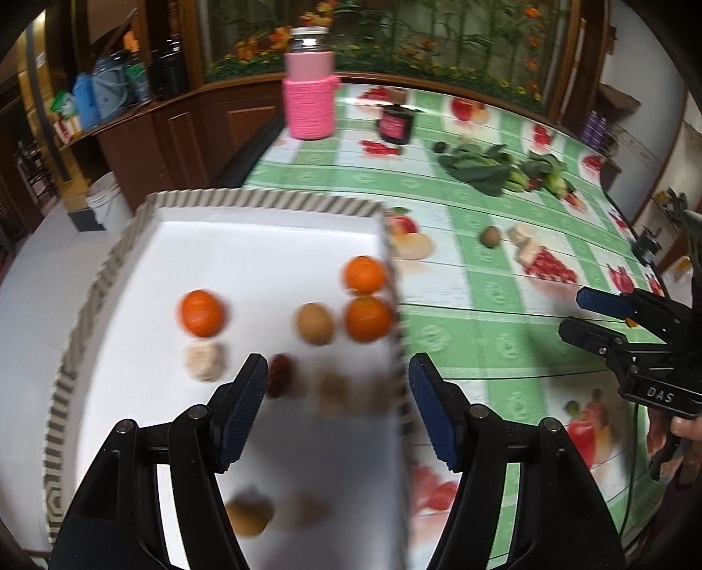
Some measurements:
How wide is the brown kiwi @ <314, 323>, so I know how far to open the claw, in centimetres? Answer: 2.4
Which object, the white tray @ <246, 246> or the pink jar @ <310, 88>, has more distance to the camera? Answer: pink jar
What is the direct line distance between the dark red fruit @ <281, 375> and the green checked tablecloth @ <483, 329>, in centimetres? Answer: 15.6
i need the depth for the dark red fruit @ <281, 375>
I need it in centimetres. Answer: 15.4
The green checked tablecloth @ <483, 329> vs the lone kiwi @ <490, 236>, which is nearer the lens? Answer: green checked tablecloth
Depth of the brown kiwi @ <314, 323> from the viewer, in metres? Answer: 0.163
